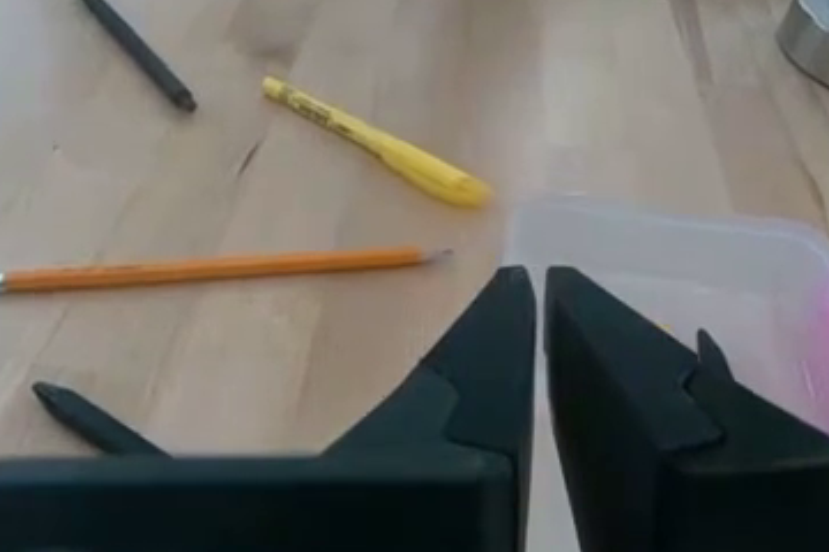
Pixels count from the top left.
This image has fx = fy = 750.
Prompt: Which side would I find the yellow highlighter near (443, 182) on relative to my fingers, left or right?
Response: Left

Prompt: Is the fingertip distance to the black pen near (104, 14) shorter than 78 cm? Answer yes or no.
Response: Yes

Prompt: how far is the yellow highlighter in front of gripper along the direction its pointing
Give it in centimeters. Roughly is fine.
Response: Roughly 23 cm

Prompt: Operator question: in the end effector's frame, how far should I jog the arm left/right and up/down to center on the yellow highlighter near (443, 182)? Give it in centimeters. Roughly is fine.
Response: Left 3 cm, down 7 cm

